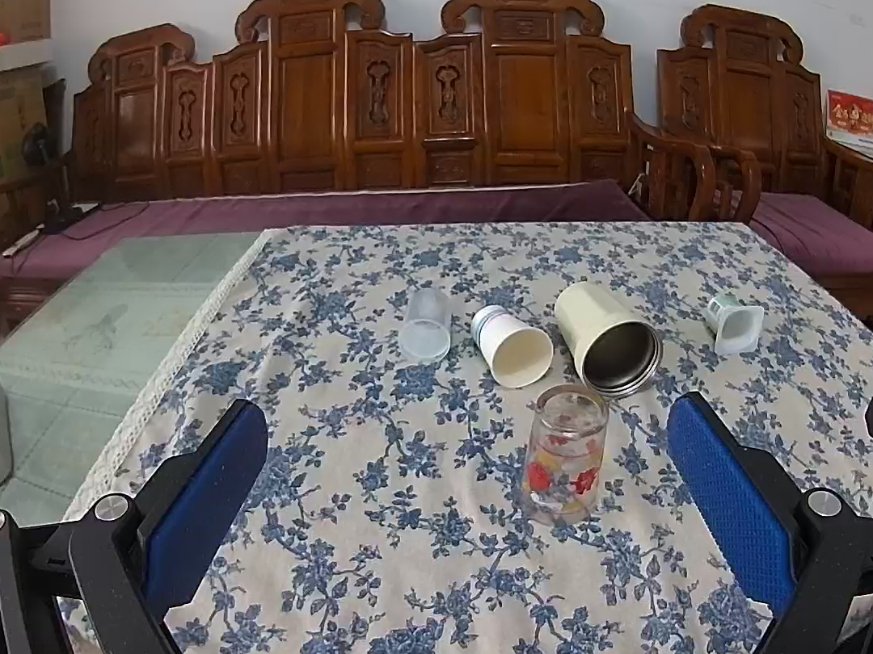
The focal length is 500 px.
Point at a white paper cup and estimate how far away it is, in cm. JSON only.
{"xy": [511, 344], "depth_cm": 50.2}
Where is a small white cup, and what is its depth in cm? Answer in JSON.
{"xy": [736, 321], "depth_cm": 54.6}
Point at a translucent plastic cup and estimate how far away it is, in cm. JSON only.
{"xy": [428, 326], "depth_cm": 54.2}
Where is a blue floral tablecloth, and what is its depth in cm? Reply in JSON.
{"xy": [391, 602], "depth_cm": 29.0}
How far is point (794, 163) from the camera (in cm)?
150.3
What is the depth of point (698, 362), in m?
0.543
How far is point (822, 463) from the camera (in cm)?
37.2
